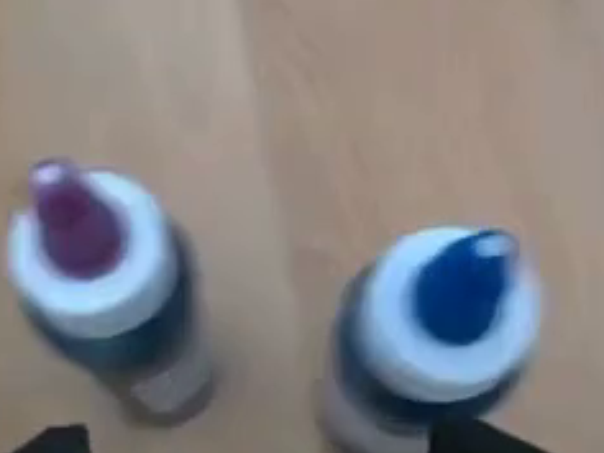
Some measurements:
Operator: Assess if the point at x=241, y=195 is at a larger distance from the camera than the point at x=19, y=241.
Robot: Yes.
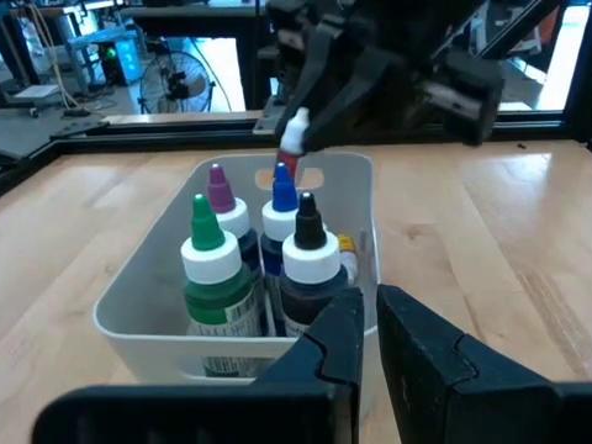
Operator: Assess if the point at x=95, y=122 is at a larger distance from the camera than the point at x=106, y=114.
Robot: No.
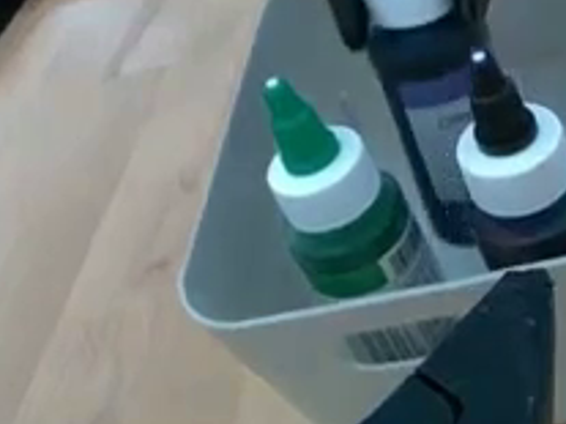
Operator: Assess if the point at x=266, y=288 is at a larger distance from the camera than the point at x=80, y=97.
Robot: No.
